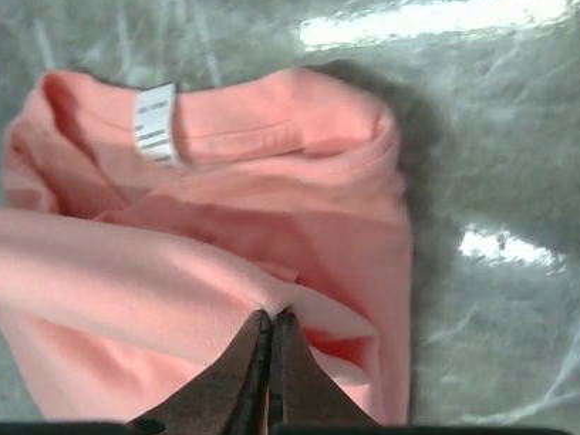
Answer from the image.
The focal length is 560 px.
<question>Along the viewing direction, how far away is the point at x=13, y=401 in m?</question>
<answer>Roughly 0.476 metres.</answer>
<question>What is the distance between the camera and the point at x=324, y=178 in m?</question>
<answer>Roughly 0.178 metres.</answer>
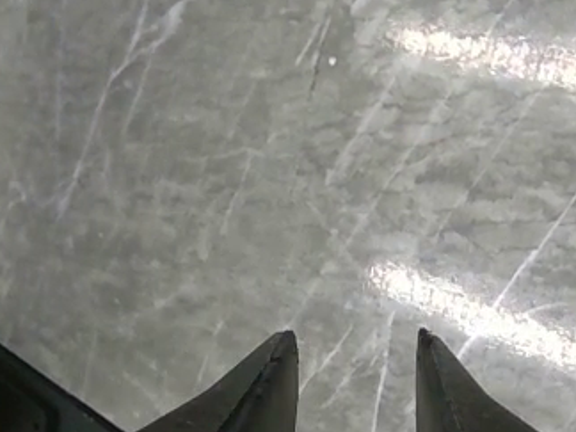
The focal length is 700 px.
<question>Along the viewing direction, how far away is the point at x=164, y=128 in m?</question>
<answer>Roughly 0.431 metres.</answer>
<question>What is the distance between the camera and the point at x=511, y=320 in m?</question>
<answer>Roughly 0.288 metres.</answer>
